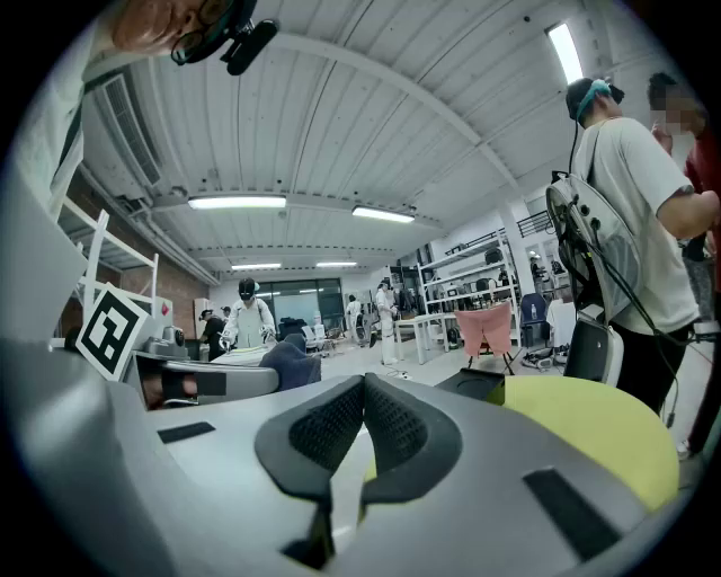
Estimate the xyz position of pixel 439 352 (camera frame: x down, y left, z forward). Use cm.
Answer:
(118.0, -153.4, 316.4)

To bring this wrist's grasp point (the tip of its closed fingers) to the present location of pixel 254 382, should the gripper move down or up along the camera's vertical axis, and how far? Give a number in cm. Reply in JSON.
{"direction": "down", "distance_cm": 2.3}

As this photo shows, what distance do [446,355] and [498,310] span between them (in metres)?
1.646

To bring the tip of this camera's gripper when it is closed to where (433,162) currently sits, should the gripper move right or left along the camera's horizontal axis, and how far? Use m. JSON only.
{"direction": "right", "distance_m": 1.033}

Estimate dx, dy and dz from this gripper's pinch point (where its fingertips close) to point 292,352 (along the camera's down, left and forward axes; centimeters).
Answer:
(1.0, 7.0, 6.3)

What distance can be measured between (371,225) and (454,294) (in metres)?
2.441

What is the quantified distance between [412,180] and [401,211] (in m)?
0.876

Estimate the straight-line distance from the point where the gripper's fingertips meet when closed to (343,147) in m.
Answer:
2.479

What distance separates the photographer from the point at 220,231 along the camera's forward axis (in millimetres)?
2813

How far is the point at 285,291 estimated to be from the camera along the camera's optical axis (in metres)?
4.985

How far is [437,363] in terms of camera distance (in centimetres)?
259.4

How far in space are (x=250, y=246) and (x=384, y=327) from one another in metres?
3.778

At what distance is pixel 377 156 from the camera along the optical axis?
1.915 metres

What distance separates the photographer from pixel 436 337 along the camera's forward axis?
391.5cm

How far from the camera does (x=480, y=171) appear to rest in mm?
2158

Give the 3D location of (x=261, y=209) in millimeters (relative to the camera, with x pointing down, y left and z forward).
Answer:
(-1484, 1784, 2540)

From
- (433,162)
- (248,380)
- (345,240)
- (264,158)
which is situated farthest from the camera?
(345,240)

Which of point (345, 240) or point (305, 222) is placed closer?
point (305, 222)

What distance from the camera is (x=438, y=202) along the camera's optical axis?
3.075 meters

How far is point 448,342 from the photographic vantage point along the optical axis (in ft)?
10.582

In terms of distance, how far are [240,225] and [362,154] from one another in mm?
2677

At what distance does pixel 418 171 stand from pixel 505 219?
2.026 m

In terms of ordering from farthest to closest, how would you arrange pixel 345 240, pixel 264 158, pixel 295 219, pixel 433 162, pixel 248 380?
pixel 345 240
pixel 295 219
pixel 433 162
pixel 264 158
pixel 248 380

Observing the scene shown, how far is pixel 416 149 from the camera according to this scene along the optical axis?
71.36 inches

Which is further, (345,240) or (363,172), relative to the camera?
(345,240)

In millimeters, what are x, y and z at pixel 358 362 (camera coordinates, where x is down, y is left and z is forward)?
(1459, 106, 3461)

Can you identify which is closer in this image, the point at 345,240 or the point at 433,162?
the point at 433,162
